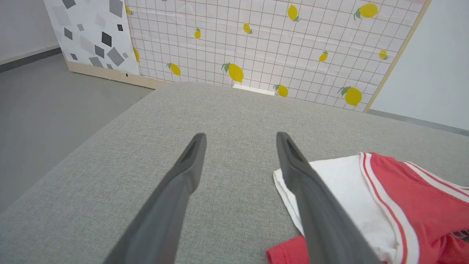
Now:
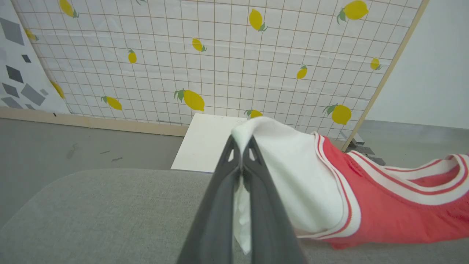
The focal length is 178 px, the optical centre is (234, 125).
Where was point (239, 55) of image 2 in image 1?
[276, 38]
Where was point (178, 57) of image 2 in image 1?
[231, 37]
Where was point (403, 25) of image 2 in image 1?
[407, 24]
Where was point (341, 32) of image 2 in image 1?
[356, 26]
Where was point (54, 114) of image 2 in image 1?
[126, 74]
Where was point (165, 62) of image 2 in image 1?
[220, 40]
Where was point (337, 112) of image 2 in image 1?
[349, 93]
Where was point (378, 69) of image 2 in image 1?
[386, 59]
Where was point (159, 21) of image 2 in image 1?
[223, 9]
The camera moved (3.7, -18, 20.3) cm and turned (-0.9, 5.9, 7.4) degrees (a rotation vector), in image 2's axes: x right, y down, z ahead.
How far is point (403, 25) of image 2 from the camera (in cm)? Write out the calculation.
In image 1: (407, 24)
Lens distortion: too large to triangulate
Depth ≈ 50.6 cm
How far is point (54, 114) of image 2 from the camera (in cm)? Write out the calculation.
In image 1: (126, 74)
Lens distortion: too large to triangulate
Depth ≈ 78.3 cm
